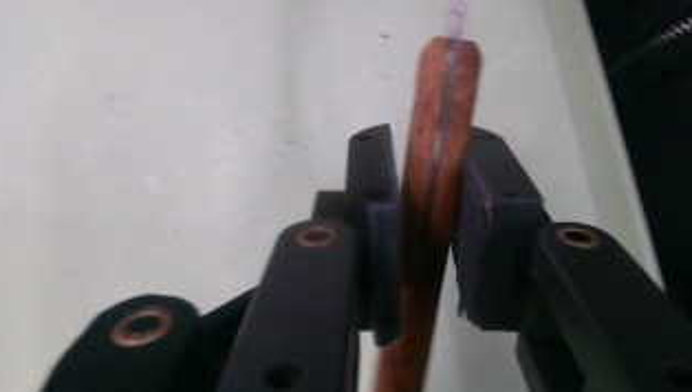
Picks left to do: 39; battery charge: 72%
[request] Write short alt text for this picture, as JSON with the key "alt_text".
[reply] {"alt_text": "Black gripper jaws around a reddish-brown stick above a pale surface"}
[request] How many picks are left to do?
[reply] 39 picks
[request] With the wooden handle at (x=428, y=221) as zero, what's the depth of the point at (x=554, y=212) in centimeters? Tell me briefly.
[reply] It's 6.5cm farther away.
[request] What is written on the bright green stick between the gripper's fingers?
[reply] The stick is reddish-brown, with no visible writing.
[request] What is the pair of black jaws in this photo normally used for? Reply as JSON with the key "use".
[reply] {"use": "gripping and holding objects"}
